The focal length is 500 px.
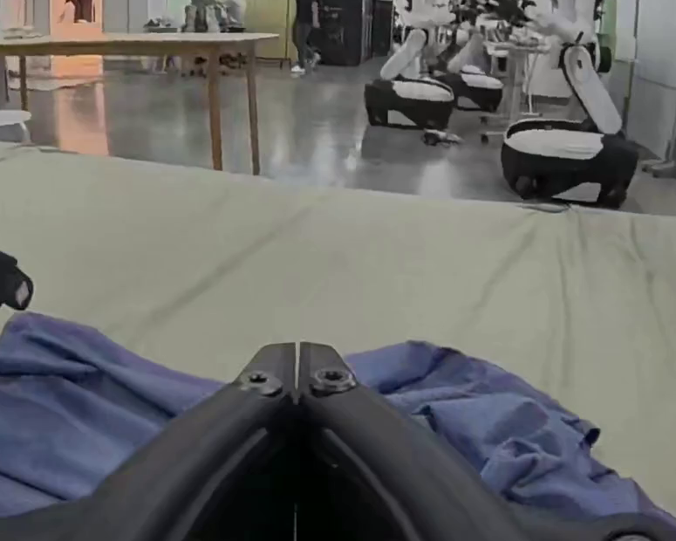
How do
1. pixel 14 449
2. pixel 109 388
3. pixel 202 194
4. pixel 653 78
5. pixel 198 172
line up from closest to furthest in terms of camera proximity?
pixel 14 449, pixel 109 388, pixel 202 194, pixel 198 172, pixel 653 78

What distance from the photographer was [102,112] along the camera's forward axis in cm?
422.2

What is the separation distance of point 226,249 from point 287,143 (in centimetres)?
273.9

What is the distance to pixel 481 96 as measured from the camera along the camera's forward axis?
174.66 inches

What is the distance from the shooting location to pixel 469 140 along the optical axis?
354.6cm

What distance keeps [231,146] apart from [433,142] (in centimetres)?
143.9

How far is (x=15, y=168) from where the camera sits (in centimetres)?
101.8

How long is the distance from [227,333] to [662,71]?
3570mm

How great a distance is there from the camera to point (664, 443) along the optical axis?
41.0 cm

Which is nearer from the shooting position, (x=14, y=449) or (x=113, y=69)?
(x=14, y=449)

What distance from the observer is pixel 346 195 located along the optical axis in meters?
1.024

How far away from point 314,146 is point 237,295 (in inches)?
111.24

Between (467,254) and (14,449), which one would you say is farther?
(467,254)

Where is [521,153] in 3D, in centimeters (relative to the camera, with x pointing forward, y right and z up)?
(229.7, 91.3, 54.1)

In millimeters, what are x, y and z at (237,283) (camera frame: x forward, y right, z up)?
(666, -135, -20)

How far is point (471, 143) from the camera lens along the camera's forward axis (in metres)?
3.435

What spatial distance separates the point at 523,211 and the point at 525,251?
0.207 m

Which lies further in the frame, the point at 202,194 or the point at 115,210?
the point at 202,194

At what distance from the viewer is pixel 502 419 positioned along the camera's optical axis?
15.36 inches

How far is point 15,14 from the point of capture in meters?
5.838

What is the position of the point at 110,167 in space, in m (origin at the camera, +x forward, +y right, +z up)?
(1.096, -0.552, 0.229)

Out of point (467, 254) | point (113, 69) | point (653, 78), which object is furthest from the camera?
point (113, 69)

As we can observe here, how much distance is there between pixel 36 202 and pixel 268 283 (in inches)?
21.36
